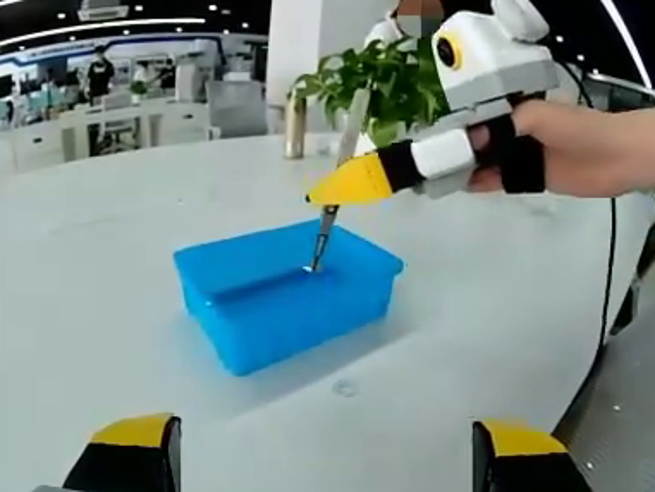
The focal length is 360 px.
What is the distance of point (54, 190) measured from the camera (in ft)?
2.05

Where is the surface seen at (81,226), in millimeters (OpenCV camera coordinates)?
(-381, -30, 468)

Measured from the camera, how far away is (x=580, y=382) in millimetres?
244

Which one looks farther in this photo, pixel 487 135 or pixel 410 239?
pixel 410 239

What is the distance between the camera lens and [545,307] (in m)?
0.35

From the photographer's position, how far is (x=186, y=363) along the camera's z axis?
0.26 meters

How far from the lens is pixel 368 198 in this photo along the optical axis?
0.686 feet

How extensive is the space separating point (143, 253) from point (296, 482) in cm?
33.7

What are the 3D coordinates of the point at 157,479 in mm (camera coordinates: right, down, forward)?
(-42, 57, 68)

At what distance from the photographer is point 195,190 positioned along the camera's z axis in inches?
25.18

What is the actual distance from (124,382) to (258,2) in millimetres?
5408

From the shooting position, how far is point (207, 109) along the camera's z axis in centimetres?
253.1

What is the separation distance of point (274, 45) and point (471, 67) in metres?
3.55

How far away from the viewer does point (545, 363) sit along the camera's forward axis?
0.889 feet

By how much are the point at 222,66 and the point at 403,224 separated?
16.066 feet

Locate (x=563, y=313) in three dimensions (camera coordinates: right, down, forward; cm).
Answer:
(26.5, 7.7, 34.2)

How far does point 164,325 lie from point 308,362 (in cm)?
13.4

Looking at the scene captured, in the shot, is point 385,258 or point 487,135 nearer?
point 487,135

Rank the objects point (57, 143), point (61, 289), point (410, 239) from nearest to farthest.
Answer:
point (61, 289) → point (410, 239) → point (57, 143)

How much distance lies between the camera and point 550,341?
29.9 centimetres

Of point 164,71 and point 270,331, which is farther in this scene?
point 164,71

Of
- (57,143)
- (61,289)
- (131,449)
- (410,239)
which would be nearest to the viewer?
(131,449)

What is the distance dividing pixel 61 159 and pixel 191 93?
1399 mm
